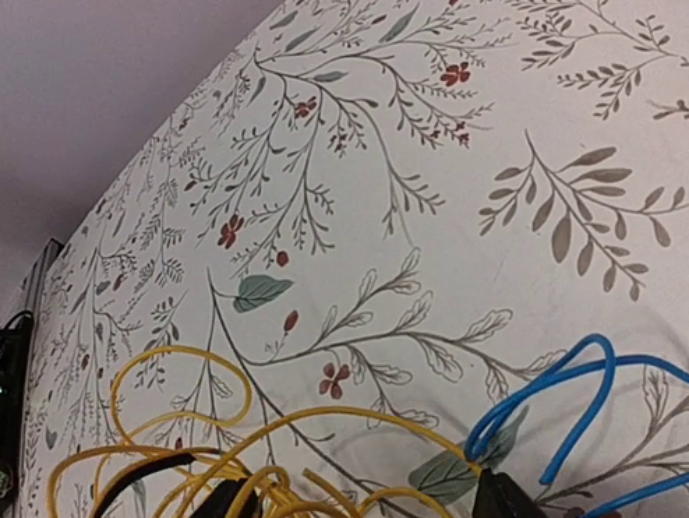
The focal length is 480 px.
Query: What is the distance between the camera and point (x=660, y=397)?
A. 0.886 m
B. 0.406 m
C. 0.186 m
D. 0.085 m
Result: D. 0.085 m
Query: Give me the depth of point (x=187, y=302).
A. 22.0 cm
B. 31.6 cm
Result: A. 22.0 cm
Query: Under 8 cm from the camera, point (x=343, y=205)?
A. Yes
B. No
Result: B. No
